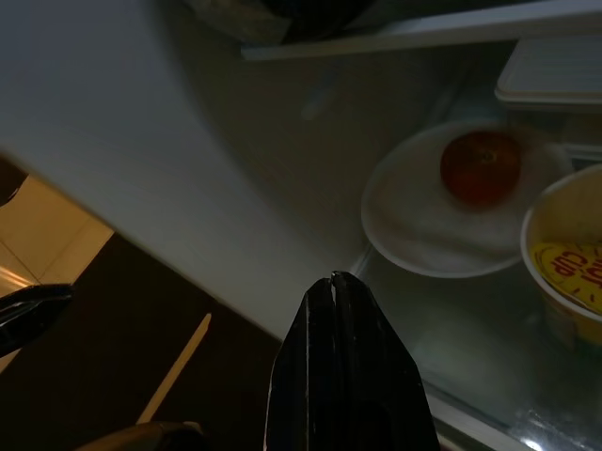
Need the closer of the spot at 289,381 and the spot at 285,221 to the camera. The spot at 289,381, I think.
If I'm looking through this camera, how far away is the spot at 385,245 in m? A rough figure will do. Estimated at 0.32 m.
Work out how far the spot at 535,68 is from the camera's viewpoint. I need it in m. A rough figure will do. Depth: 0.28 m.
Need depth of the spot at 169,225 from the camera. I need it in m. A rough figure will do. Looks like 0.24 m.
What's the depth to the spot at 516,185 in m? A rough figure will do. About 0.30 m.
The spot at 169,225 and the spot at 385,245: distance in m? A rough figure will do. Looks like 0.18 m.
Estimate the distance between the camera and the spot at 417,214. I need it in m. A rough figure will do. Around 0.35 m.
